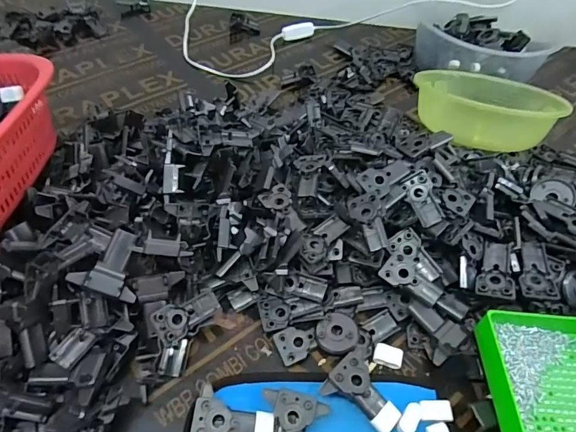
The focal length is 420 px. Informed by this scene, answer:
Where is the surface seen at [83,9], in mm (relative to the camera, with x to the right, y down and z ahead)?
(-371, -374, 757)

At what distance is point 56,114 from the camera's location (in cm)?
58.6

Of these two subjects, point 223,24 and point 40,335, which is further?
point 223,24

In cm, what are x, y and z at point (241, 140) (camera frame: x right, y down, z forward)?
(-5.1, -8.3, 46.2)

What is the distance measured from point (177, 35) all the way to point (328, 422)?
26.01 inches

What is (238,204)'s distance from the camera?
1.466 feet

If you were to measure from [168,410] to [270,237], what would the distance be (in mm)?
179

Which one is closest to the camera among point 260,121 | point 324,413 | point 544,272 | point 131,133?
point 324,413

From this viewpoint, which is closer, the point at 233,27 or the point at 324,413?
the point at 324,413

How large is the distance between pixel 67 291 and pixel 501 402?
37.4 cm

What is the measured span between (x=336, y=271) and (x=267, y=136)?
0.192 metres

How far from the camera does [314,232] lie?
1.403 feet

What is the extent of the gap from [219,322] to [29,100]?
0.282m

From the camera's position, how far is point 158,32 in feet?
2.436

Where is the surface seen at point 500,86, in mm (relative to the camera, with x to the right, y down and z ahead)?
(301, -183, 590)

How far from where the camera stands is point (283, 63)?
715mm

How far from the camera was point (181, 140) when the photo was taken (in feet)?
1.478

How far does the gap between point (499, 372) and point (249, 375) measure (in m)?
0.215

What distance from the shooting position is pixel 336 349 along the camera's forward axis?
0.394 m

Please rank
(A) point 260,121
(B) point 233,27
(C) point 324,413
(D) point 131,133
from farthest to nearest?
(B) point 233,27
(A) point 260,121
(D) point 131,133
(C) point 324,413

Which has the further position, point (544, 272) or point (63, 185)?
point (63, 185)

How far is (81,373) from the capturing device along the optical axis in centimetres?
34.7

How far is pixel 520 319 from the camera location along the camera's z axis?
1.300 feet
